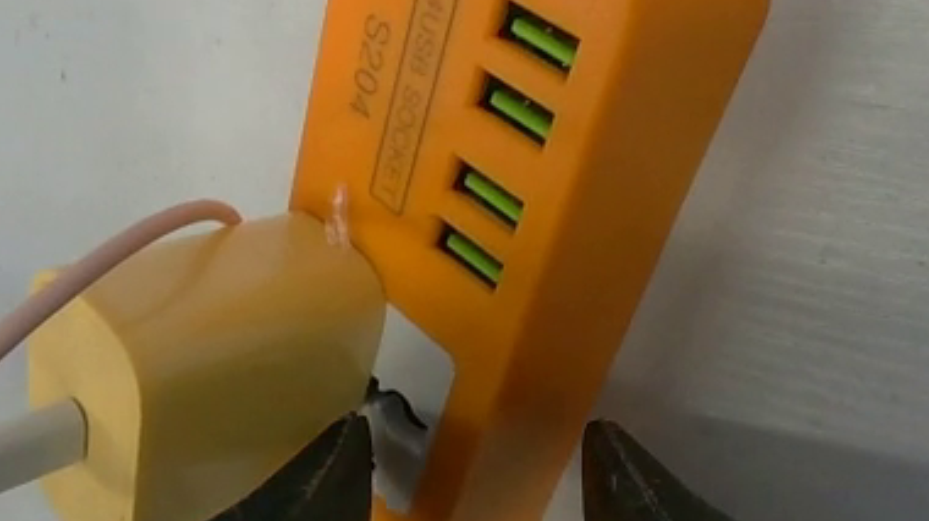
Getting the orange plastic socket strip at pixel (543, 25) to the yellow plug at pixel (223, 348) means moving it which way on screen, right or left?
left
Image-space vertical direction of the yellow plug at pixel (223, 348) relative to the orange plastic socket strip at pixel (543, 25): up or down?
down
